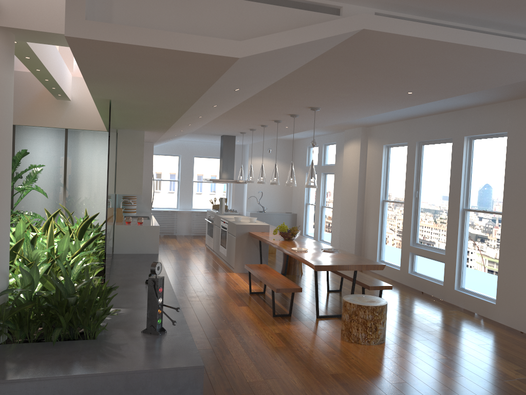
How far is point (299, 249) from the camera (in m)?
6.004
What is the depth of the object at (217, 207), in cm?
1051.4
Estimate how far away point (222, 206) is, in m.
9.548
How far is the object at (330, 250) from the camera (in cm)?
609.0
